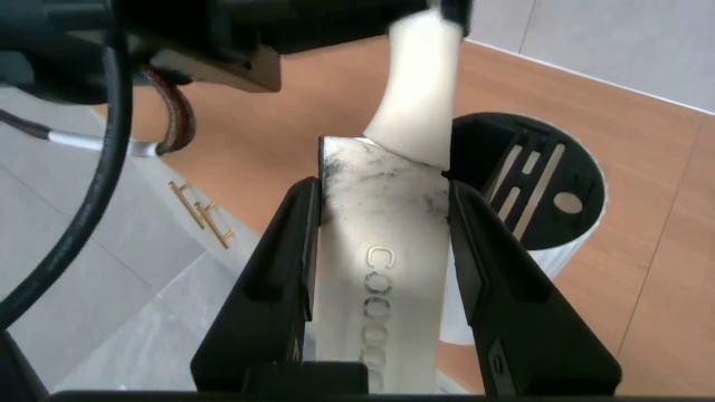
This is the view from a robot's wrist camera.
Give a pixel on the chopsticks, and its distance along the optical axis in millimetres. no chopsticks in this image
